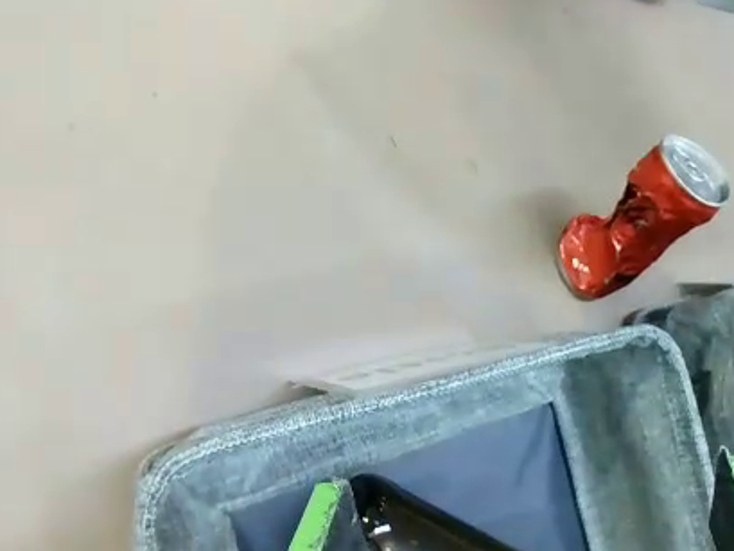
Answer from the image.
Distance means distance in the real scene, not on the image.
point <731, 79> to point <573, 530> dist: 0.513 meters.
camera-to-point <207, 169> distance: 0.350 meters.
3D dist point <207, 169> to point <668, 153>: 0.256 meters.
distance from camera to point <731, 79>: 0.602 meters.
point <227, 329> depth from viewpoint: 0.331 meters.
